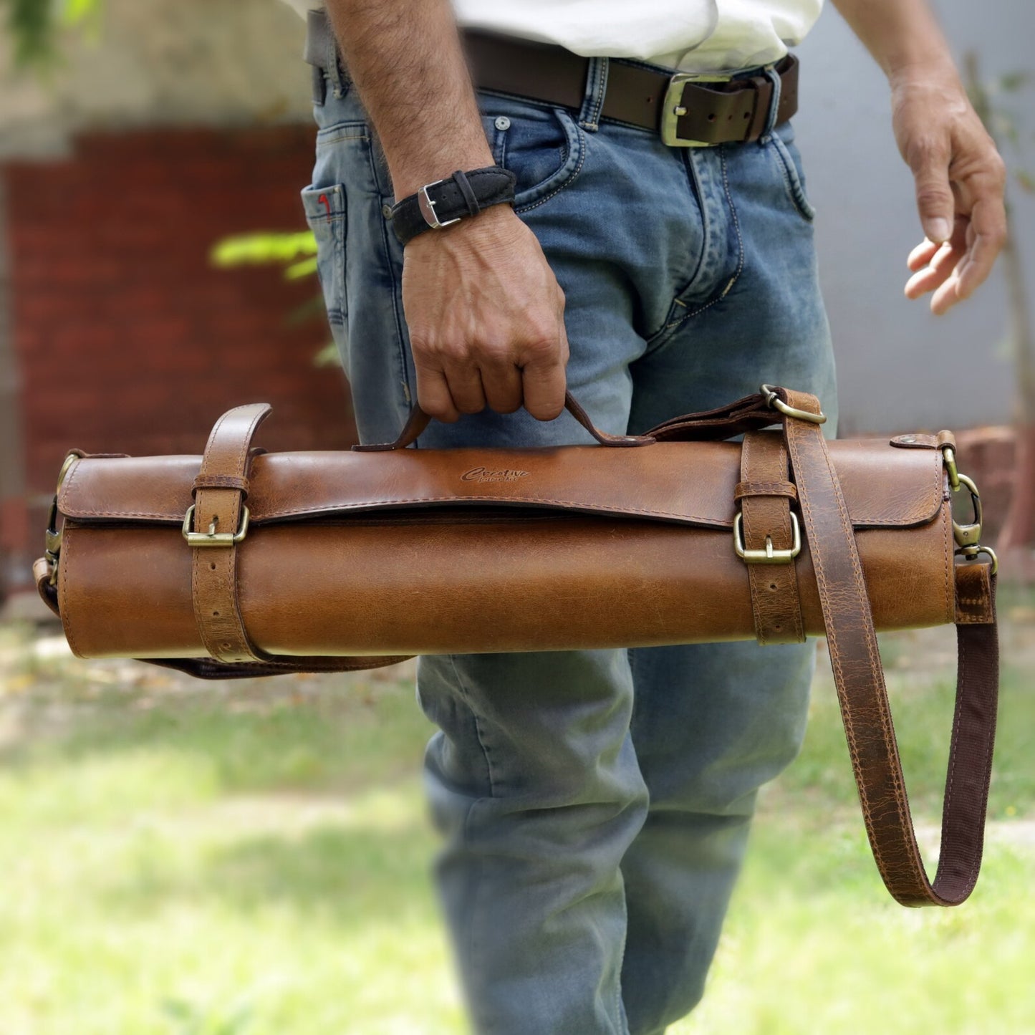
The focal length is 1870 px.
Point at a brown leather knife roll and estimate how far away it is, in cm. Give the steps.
Pixel: (551, 567)
Endpoints: (51, 523), (993, 604)
Size in the image = √((993 − 51)² + (604 − 523)²) = 945 px
Physical size ≈ 51.2 cm
Depth = focal length × physical size ÷ size in the image = 1870 × 51.2 ÷ 945 = 101.3 cm
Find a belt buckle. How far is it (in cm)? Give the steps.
Pixel: (679, 111)
Endpoints: (667, 144), (697, 71)
Size in the image = √((697 − 667)² + (144 − 71)²) = 79 px
Physical size ≈ 4.4 cm
Depth = focal length × physical size ÷ size in the image = 1870 × 4.4 ÷ 79 = 104.2 cm
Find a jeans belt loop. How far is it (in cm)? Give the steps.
Pixel: (771, 104)
Endpoints: (767, 143), (776, 69)
Size in the image = √((776 − 767)² + (143 − 69)²) = 75 px
Physical size ≈ 4.5 cm
Depth = focal length × physical size ÷ size in the image = 1870 × 4.5 ÷ 75 = 112.2 cm
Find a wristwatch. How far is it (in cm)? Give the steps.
Pixel: (451, 200)
Endpoints: (391, 223), (516, 176)
Size in the image = √((516 − 391)² + (223 − 176)²) = 134 px
Physical size ≈ 7.0 cm
Depth = focal length × physical size ÷ size in the image = 1870 × 7.0 ÷ 134 = 97.7 cm
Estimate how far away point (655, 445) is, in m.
1.033
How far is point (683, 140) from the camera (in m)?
1.072
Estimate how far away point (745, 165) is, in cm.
110.9
